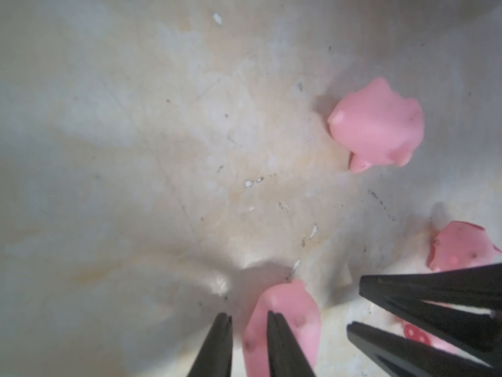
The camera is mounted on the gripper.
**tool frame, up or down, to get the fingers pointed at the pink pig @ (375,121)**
up

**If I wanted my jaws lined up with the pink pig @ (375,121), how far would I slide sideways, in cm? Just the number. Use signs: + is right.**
+6

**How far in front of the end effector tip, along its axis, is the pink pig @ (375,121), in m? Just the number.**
0.03

